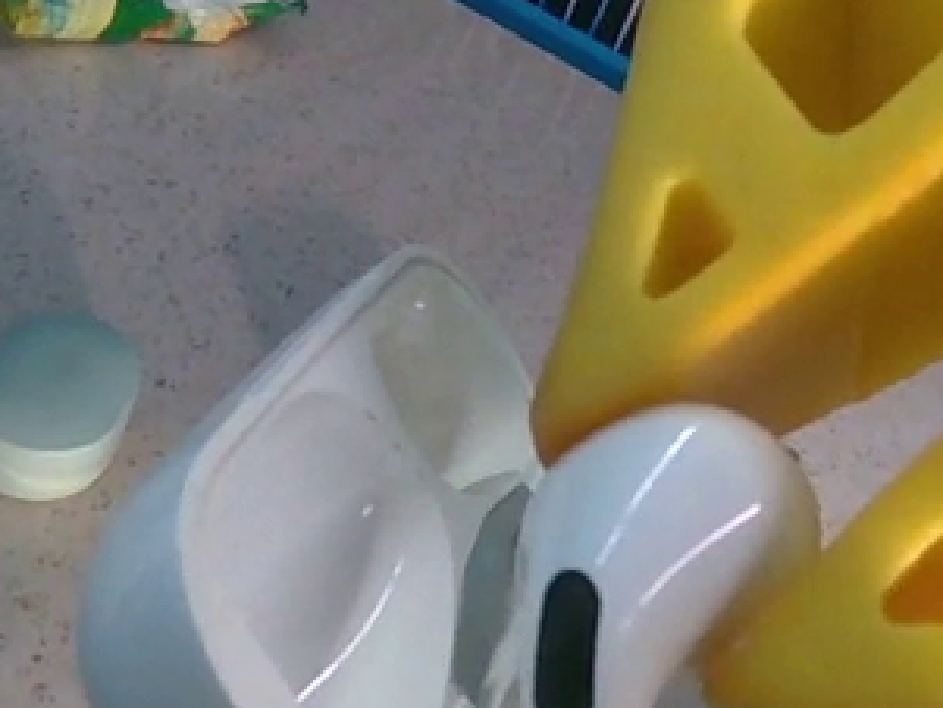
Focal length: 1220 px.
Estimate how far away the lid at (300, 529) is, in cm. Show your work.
Physical size: about 2.1 cm
Opposite edges: (201, 429), (471, 700)
Size in pixels = sqrt((471 - 201)^2 + (700 - 429)^2) = 383 px
Distance from the camera = focal length * physical size / size in pixels = 1220 * 2.1 / 383 = 6.7 cm
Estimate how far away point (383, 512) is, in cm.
7.4
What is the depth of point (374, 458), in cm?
7.6
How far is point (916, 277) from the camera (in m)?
0.072
